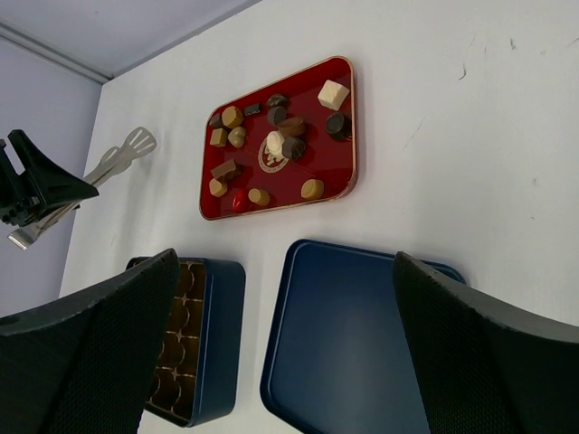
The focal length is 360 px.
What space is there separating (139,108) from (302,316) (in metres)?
0.555

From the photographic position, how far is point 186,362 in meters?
0.410

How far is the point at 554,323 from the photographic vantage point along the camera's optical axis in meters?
0.076

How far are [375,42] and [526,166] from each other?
21.1 centimetres

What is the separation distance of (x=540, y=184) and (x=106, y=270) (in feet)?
2.226

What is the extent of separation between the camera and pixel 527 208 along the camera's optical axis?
272 mm

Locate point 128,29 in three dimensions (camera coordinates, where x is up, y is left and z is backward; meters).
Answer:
(0.366, 0.318, -0.685)

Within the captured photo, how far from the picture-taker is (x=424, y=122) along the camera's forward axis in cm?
33.6

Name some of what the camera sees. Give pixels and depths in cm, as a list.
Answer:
- red tray (321, 158): 40.0 cm

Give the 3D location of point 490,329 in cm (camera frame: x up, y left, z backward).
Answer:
(-2.5, -4.4, -7.7)

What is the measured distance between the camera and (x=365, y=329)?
33.2 cm

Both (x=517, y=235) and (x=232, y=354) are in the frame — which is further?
(x=232, y=354)

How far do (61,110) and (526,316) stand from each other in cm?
95.4

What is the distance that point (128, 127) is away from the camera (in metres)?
0.720

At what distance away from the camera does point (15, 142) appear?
42.8 cm

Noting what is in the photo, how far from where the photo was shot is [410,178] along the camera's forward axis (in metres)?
0.334

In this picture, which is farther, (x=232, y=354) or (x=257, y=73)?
(x=257, y=73)

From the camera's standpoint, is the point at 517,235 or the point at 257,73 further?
the point at 257,73
